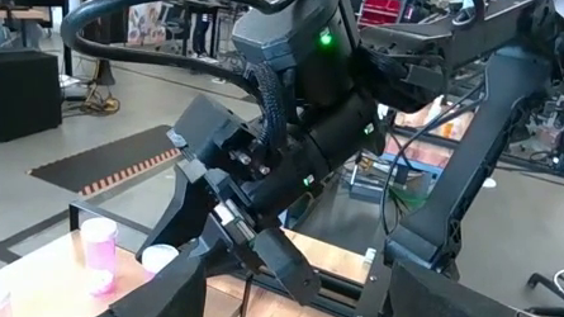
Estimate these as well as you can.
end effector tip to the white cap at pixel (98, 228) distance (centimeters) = 26.6
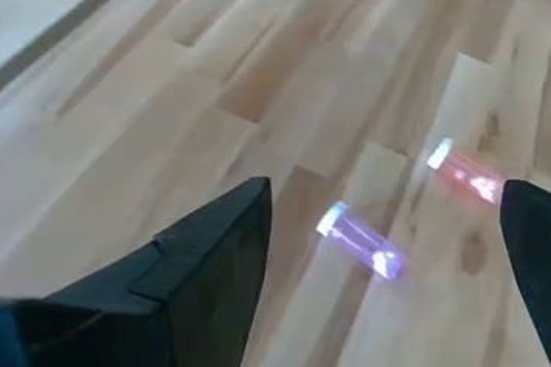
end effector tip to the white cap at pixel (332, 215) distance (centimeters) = 24.9
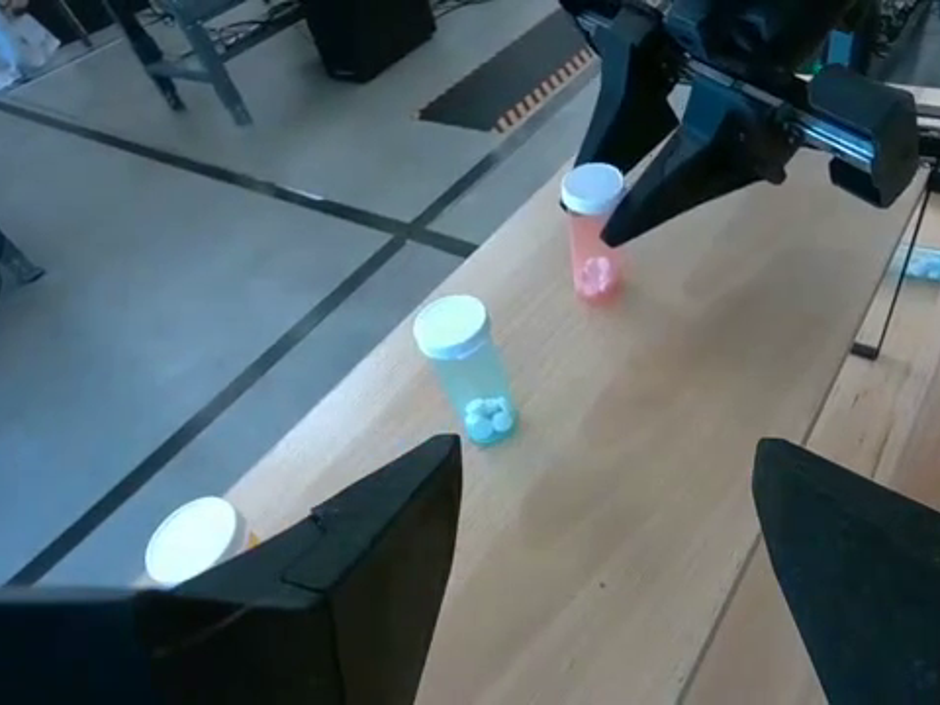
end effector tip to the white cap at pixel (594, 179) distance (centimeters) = 19.4
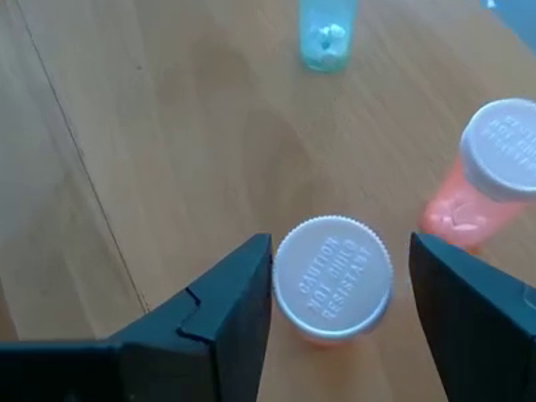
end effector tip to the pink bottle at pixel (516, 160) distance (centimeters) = 4.6
